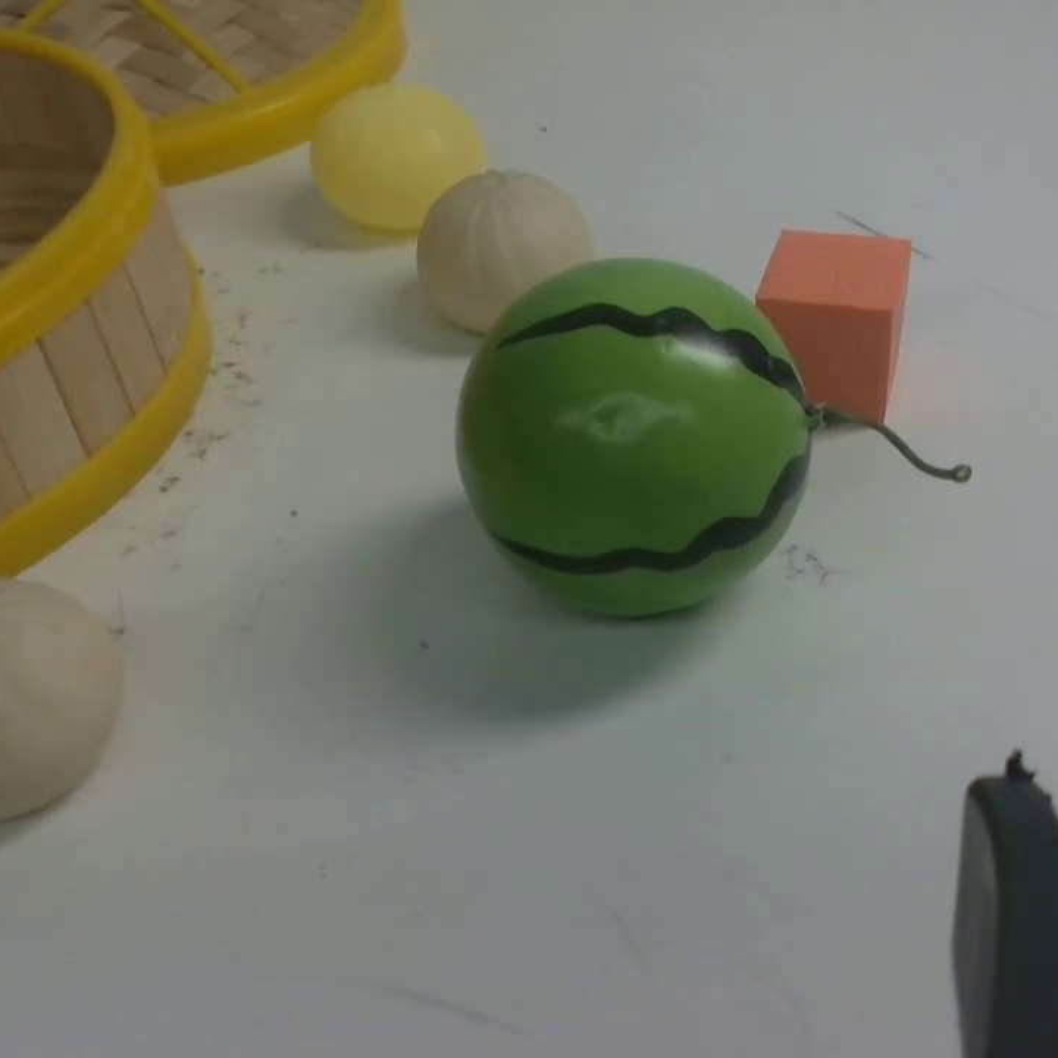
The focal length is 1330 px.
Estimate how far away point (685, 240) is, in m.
0.409
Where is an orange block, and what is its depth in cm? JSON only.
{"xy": [830, 296], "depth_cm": 31.8}
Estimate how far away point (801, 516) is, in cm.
31.6
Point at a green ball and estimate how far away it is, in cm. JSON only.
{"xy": [635, 420], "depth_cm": 24.7}
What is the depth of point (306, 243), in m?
0.425
